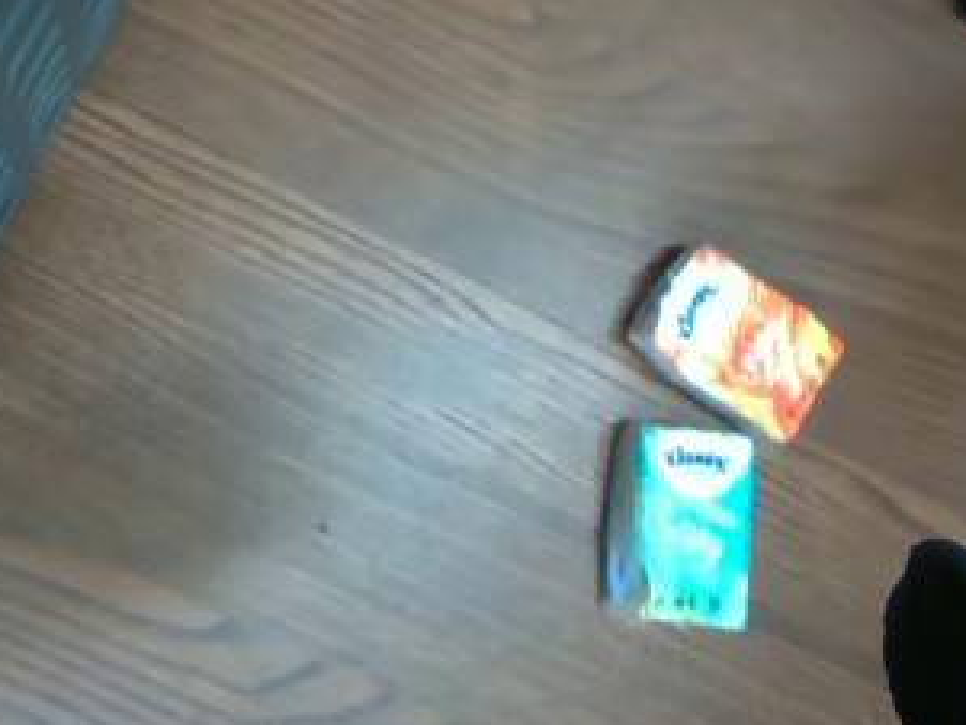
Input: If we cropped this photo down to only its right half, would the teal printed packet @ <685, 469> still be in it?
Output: Yes
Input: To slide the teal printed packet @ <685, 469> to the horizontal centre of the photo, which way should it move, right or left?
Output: Left
